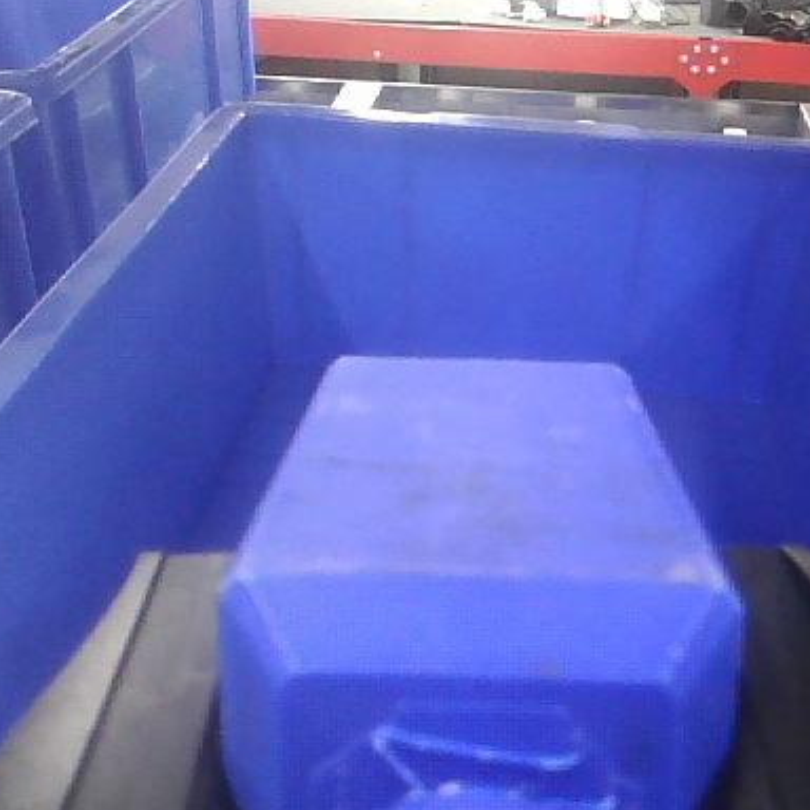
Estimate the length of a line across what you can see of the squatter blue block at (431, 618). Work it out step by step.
Physical span ≈ 3.7 cm
Edge pixels: (224, 618), (739, 618)
Span in the image = 739 - 224 = 515 px
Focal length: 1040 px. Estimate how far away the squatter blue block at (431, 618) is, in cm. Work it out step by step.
Depth = focal length * physical span / span in the image = 1040 * 3.7 / 515 = 7.5 cm
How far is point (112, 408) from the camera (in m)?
0.43
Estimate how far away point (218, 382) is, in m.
0.55
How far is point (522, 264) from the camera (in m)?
0.62
